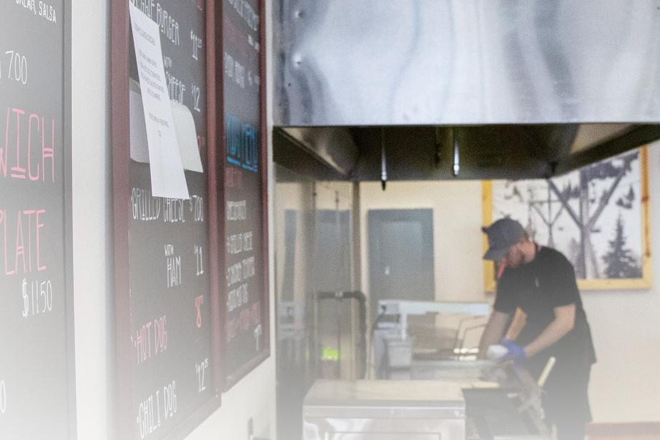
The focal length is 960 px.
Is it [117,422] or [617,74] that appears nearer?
[117,422]

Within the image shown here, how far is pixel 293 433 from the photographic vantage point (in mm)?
2647

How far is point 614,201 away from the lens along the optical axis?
6631 millimetres

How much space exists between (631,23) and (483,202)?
431 centimetres

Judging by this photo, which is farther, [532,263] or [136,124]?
[532,263]

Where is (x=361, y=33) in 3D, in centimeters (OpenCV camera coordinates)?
(8, -47, 241)

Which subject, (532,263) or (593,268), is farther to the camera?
(593,268)

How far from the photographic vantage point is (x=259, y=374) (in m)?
2.26

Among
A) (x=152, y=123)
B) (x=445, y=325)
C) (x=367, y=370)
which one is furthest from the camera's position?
(x=445, y=325)

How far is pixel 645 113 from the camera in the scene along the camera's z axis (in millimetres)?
2374

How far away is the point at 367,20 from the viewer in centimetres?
242

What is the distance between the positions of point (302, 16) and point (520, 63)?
1.85 ft

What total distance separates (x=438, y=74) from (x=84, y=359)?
1.52 m

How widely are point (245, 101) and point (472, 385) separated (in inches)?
63.1

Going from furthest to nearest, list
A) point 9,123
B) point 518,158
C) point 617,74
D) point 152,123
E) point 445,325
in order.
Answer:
point 445,325 → point 518,158 → point 617,74 → point 152,123 → point 9,123

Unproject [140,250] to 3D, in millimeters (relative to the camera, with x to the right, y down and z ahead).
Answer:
(-233, 37, 1229)

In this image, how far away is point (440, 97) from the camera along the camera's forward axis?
7.90ft

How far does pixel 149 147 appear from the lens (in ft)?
3.81

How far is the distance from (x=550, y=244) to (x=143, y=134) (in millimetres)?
5814

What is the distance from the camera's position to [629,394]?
22.0 feet

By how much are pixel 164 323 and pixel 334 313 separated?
2.62 meters

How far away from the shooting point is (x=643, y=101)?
2.38m

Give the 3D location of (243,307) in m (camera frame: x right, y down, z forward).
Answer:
(-0.17, 0.17, 1.92)
